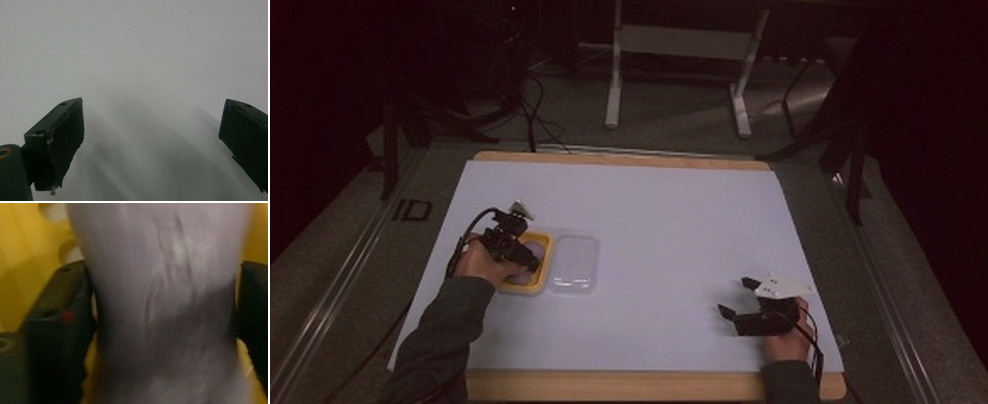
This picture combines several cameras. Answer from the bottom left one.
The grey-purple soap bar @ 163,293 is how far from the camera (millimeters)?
About 69mm
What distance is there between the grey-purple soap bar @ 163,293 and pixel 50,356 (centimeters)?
About 2.7cm
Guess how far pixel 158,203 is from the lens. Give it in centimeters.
About 6.6cm
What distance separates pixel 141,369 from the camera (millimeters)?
About 74mm
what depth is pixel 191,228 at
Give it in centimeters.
About 6.7cm
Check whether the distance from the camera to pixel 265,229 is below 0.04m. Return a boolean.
False
